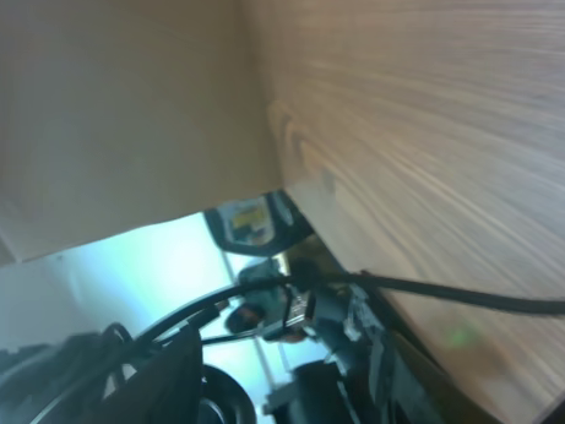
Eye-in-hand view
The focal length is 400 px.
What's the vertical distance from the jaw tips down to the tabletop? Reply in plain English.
The drop is 15.2 cm.
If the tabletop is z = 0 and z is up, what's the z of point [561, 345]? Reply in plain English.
Its height is 0.0 cm.
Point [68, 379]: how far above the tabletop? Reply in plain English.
Its height is 23.6 cm.
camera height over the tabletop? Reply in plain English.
The camera is at 15.8 cm.
